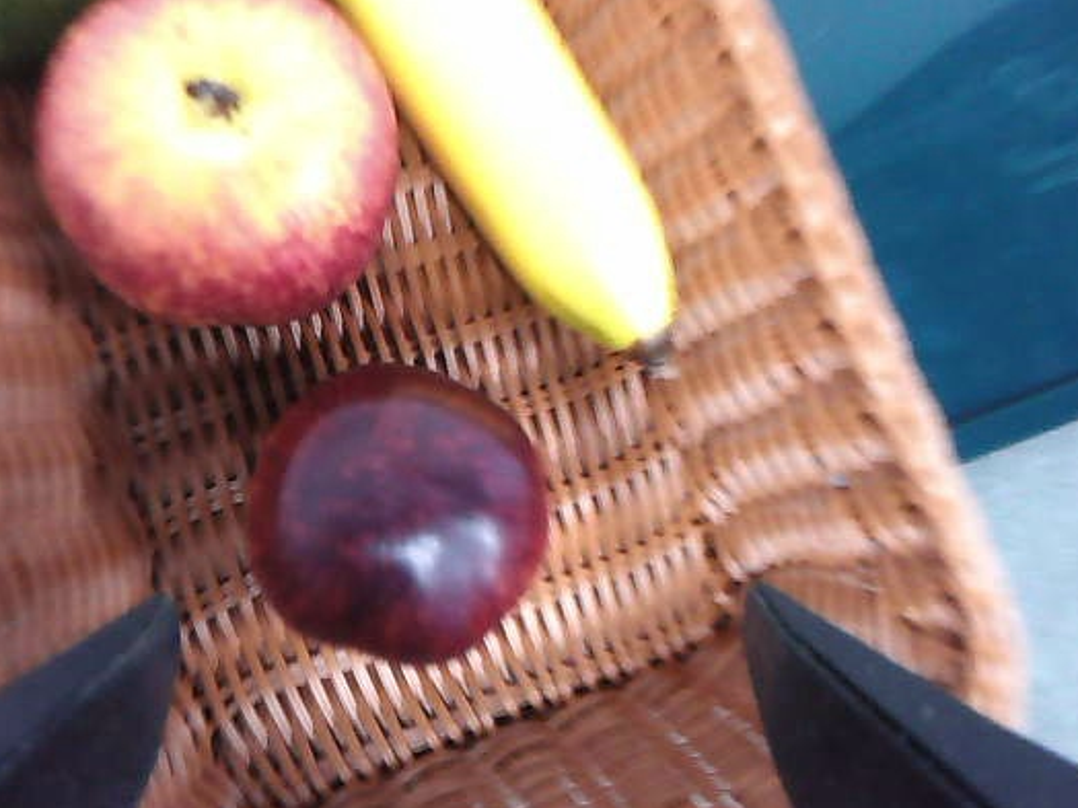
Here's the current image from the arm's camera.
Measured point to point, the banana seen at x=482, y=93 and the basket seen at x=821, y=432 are 4in apart.
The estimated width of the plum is 2in.
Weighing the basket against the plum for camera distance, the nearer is the plum.
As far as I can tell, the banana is 8in from the camera.
